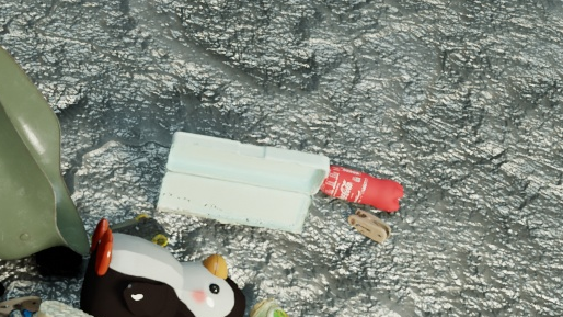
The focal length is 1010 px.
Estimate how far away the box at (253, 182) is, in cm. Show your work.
Opposite edges: (166, 166), (318, 191)
True span ≈ 19.5 cm
Apparent span = √((318 − 166)² + (191 − 166)²) = 154 px
Depth = focal length × true span ÷ apparent span = 1010 × 19.5 ÷ 154 = 127.9 cm
